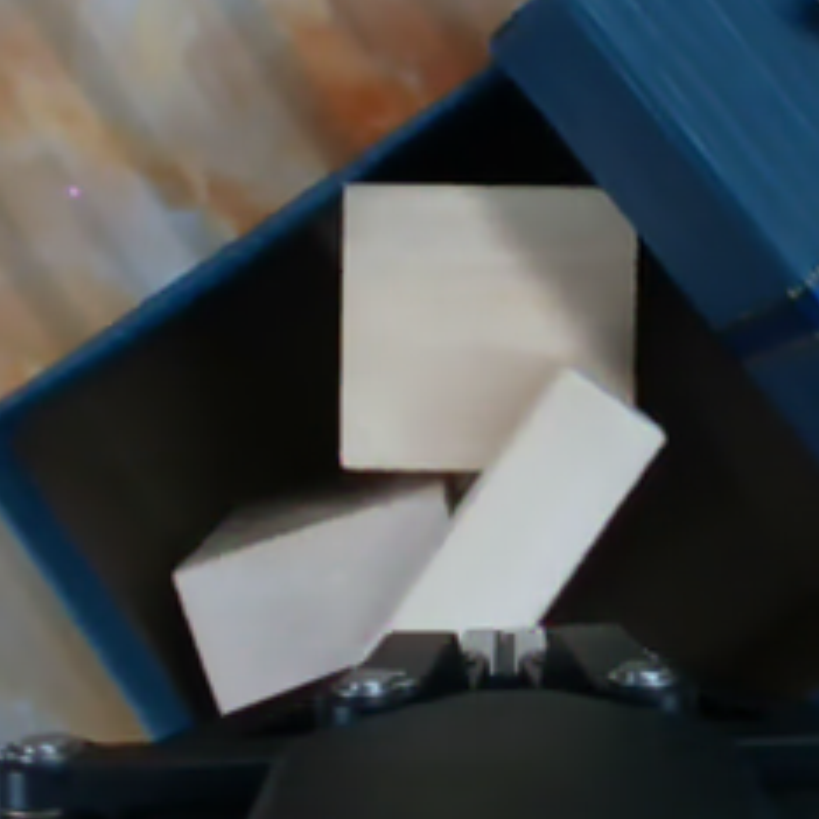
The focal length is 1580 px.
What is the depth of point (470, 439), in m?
0.323
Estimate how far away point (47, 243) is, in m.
0.386
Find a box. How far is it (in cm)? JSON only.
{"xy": [810, 141], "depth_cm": 28.9}
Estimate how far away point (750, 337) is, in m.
0.298
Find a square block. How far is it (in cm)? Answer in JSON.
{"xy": [484, 267], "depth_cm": 32.1}
